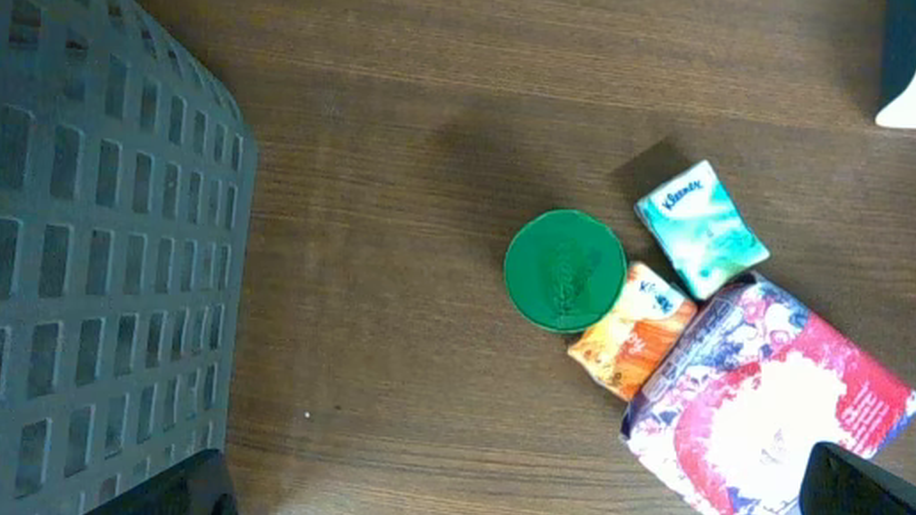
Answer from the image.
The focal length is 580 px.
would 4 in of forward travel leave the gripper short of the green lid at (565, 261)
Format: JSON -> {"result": true}
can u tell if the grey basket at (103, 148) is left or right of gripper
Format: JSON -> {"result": "left"}
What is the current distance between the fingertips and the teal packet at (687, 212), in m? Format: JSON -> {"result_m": 0.294}
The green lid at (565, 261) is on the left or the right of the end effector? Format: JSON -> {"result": "right"}
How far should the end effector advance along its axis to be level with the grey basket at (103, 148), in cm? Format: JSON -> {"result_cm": 16.7}
